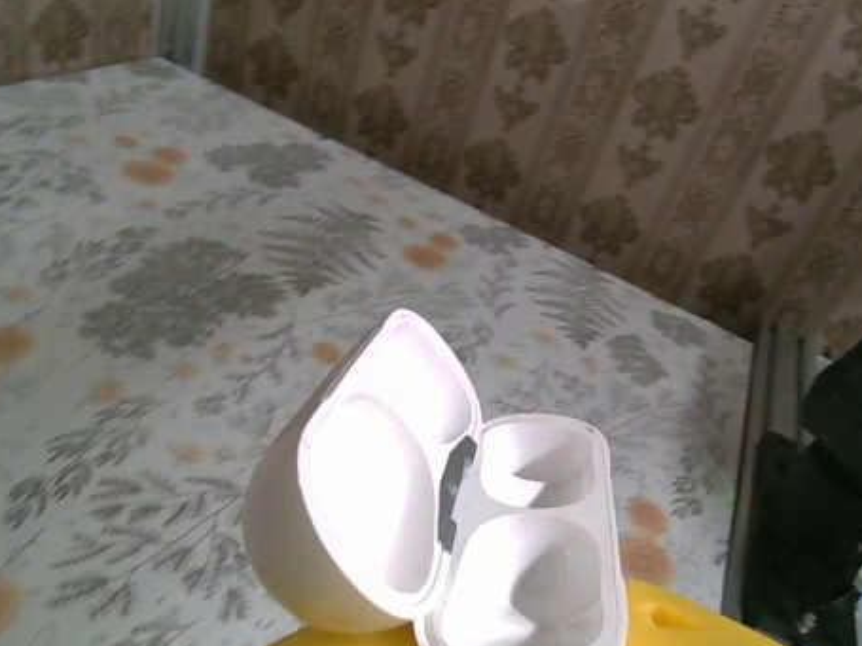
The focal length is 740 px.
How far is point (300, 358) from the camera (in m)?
0.49
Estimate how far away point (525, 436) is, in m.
0.11
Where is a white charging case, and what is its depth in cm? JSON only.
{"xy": [395, 510], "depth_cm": 7.8}
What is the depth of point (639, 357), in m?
0.64
